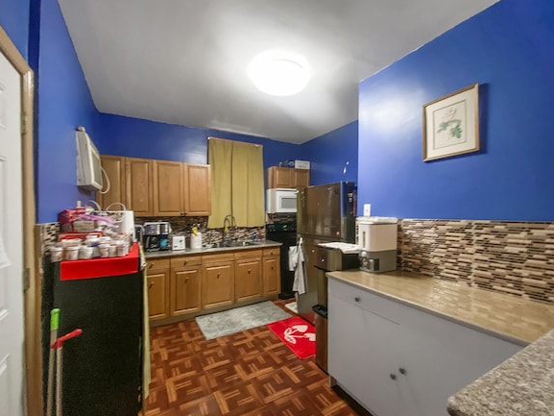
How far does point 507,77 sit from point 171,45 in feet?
7.73

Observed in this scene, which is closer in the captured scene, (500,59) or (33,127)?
(33,127)

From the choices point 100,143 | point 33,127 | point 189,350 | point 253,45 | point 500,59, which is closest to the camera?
point 33,127

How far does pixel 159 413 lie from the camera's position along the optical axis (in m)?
1.53

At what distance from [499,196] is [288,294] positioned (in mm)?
2891

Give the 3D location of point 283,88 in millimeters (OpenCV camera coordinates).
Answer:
(65, -1131, 2229)

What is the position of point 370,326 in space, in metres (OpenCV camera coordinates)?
(0.61, 0.77, 1.45)

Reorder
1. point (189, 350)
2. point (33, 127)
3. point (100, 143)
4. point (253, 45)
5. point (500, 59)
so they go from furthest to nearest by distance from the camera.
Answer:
point (100, 143), point (189, 350), point (253, 45), point (500, 59), point (33, 127)

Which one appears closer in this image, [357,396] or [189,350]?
[357,396]

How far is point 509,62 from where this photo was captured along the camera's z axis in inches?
55.7

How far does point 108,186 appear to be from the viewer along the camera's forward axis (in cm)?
284

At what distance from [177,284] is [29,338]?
72.4 inches

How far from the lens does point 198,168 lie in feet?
11.2

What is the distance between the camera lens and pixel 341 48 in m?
1.90

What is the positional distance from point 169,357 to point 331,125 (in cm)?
361

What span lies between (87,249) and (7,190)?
43 cm

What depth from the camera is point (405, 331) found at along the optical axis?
1.25m

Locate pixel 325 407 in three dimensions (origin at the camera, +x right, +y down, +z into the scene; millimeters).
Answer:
(346, 1414, 1557)

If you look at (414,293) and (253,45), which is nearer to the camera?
(414,293)

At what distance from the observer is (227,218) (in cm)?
376

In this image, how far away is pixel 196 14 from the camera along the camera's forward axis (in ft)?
5.25

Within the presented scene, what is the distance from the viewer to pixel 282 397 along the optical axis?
1657mm

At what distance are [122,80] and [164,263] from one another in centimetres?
204
